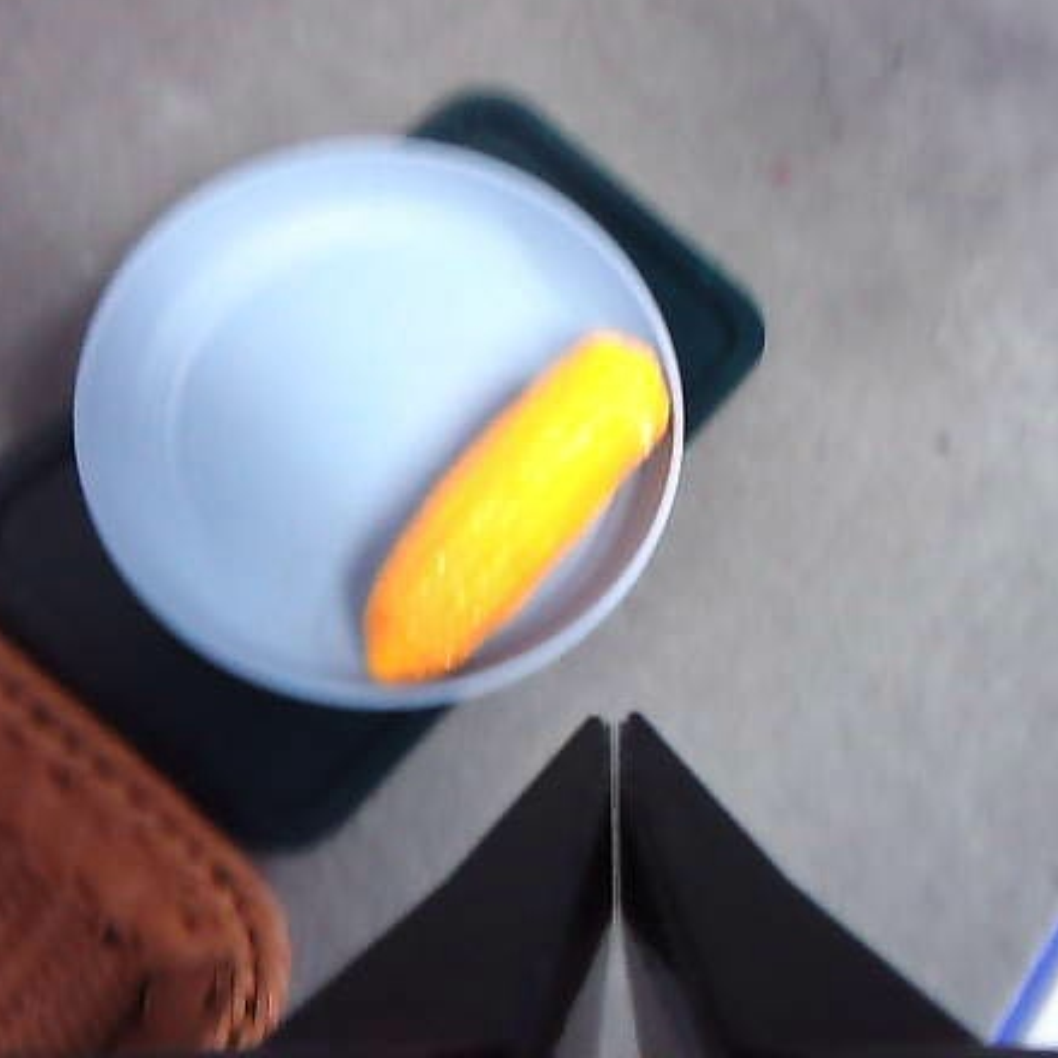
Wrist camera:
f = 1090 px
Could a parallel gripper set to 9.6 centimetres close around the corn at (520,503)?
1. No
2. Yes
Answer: 2
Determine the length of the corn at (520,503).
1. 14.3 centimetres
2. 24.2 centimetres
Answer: 1
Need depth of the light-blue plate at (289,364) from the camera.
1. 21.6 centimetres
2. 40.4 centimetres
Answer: 2
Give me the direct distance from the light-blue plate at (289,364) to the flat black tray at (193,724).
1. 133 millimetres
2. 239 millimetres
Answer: 1
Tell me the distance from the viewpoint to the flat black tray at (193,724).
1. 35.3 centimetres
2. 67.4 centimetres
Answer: 1
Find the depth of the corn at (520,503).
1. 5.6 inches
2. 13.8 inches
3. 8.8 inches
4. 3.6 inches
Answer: 2
